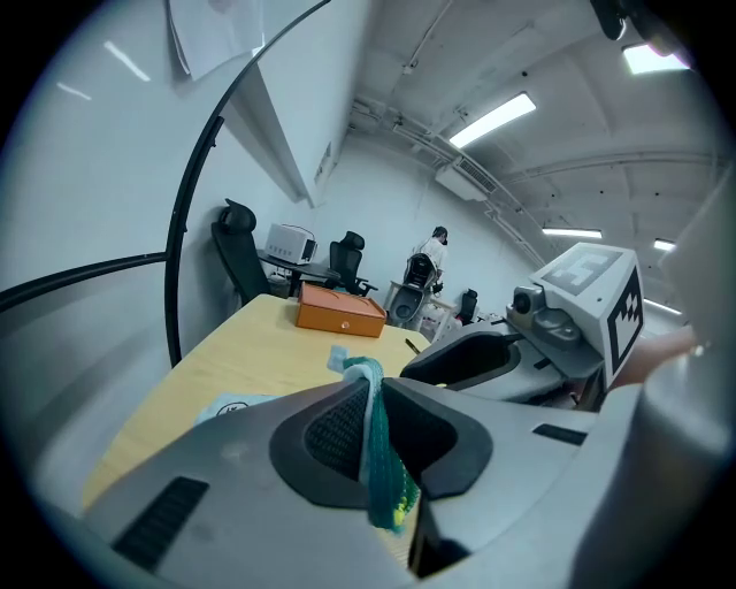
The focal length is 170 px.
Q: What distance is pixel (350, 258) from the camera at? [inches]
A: 85.3in
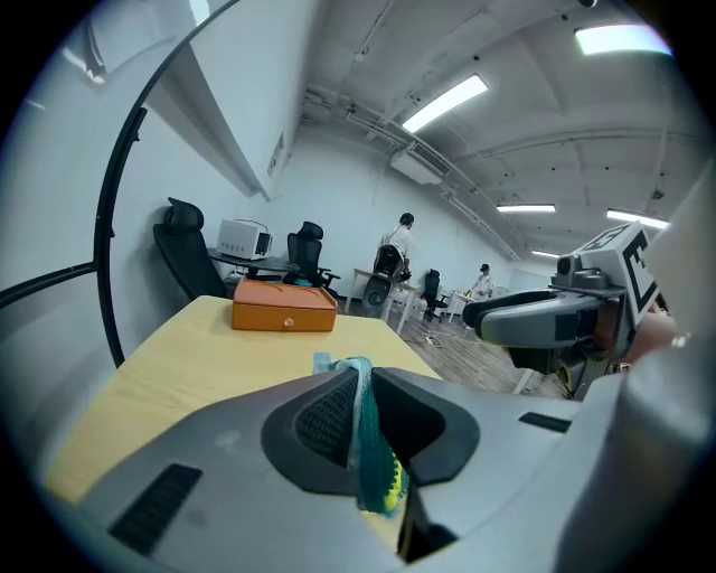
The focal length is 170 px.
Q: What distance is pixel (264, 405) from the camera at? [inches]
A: 2.2in
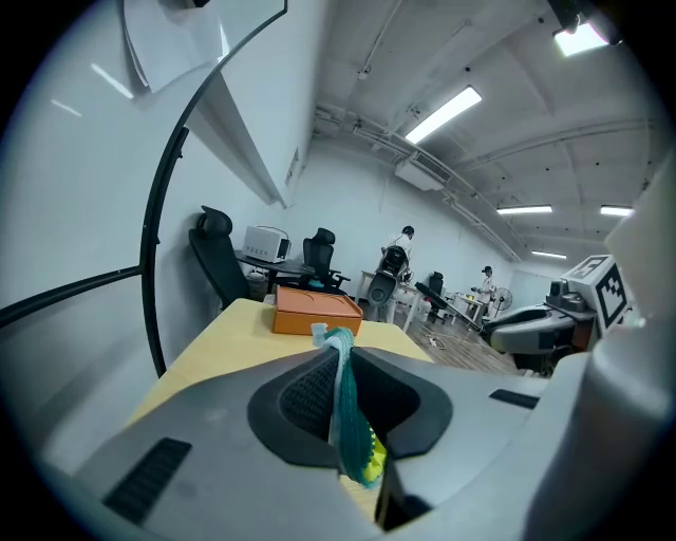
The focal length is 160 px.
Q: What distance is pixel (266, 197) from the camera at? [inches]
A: 71.4in
